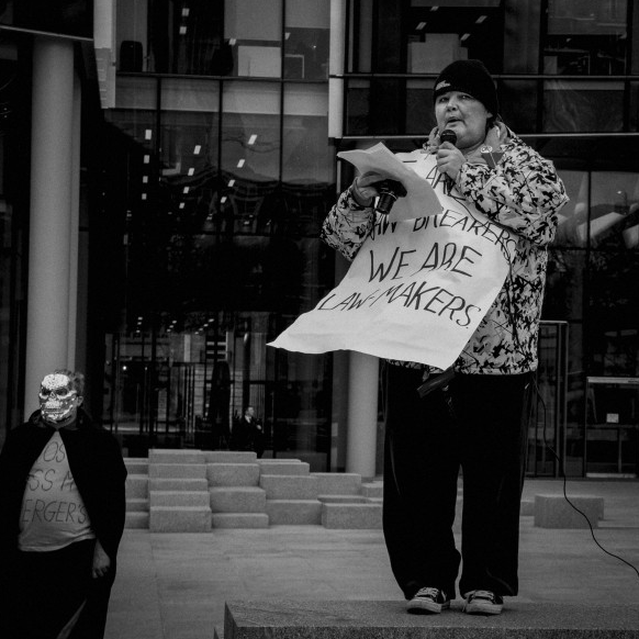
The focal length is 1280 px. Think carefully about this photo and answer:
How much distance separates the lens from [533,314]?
14.9 ft

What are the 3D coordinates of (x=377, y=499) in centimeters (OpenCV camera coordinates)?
(87, 270, 1932)

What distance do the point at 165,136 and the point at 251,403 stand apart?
6.03 meters

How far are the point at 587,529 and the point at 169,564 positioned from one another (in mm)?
6500

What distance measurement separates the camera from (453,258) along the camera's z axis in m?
4.37

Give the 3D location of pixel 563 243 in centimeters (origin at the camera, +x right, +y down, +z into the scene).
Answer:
(550, -172, 2886)

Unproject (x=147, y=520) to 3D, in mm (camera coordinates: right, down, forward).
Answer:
(-2169, 2544, 16196)

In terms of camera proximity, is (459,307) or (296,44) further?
(296,44)

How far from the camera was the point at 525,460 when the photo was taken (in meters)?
4.63

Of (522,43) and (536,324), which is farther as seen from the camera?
(522,43)

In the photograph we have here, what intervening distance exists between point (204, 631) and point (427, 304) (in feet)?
17.1

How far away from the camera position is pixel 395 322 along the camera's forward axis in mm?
4242

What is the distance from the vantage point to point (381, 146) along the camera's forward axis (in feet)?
14.2

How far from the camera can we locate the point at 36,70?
23.0 meters

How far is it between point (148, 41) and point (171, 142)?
2185 millimetres

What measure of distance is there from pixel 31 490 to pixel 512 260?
3612 millimetres

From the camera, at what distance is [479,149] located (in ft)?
15.0

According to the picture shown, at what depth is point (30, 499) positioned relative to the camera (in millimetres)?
6969

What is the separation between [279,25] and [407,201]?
24.2 m

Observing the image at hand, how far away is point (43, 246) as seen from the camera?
2316 cm

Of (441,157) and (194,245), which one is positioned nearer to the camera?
(441,157)
